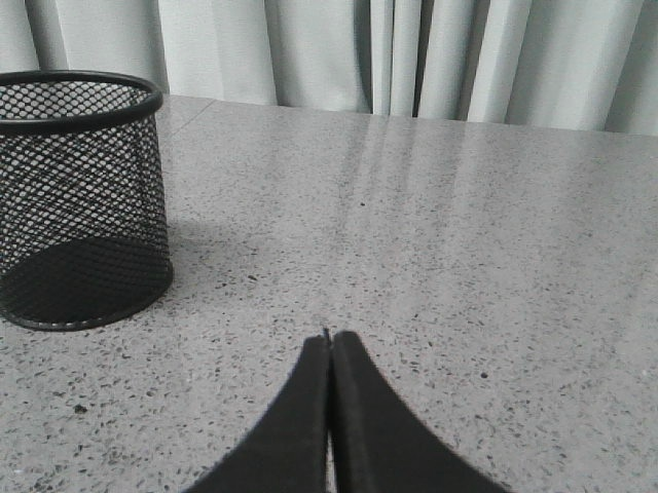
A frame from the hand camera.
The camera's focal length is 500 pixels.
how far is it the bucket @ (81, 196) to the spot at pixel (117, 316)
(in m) Approximately 0.061m.
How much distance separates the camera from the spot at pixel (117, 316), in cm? Approximately 23.1cm.
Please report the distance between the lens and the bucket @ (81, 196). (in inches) Approximately 7.8in.
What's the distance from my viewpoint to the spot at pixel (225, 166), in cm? Approximately 40.5cm.
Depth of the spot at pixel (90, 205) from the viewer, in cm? Approximately 20.3cm.
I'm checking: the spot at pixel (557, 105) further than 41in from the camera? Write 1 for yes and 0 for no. 0
